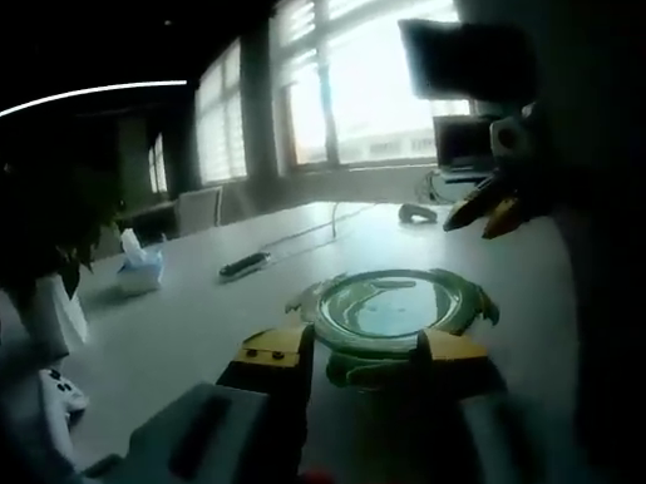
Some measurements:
Can you tell how far the spot at (452, 121) is from the camera, in millimetres? Answer: Approximately 964 mm
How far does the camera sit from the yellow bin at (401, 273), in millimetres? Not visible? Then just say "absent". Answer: absent
What's the distance to the container at (389, 307) from the camera position, in millimetres? Not visible? Then just say "absent". Answer: Approximately 236 mm
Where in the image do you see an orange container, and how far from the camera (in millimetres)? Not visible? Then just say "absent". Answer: absent
